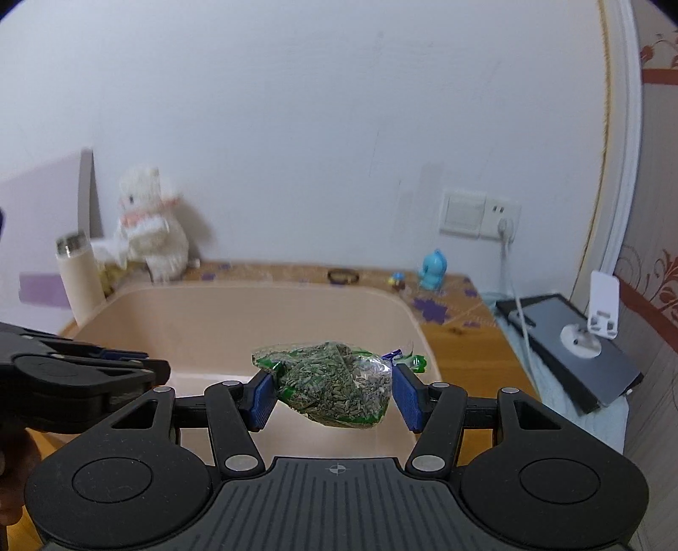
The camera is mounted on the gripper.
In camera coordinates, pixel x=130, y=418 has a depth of 7 centimeters.
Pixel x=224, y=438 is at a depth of 7 centimeters.
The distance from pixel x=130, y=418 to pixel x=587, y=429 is 59 centimeters.
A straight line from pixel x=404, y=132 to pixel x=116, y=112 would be 60 centimeters long.
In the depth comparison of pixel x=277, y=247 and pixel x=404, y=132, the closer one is pixel x=404, y=132.
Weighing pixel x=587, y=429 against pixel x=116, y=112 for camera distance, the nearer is pixel x=587, y=429.
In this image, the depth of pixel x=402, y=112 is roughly 48 centimeters.
